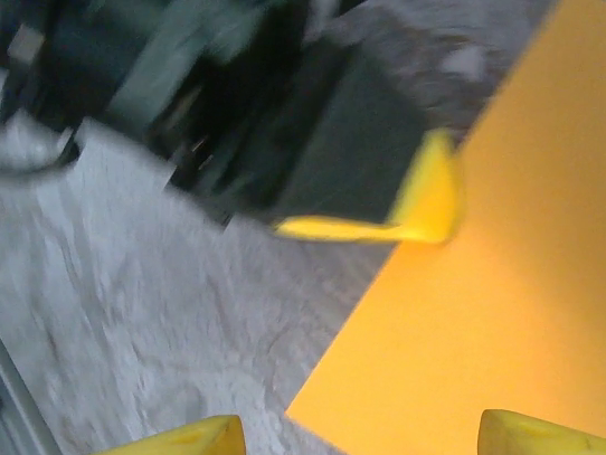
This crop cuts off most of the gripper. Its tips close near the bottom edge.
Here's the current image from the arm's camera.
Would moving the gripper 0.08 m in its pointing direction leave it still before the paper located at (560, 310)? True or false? False
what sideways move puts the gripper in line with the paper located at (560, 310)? 0.071 m to the right
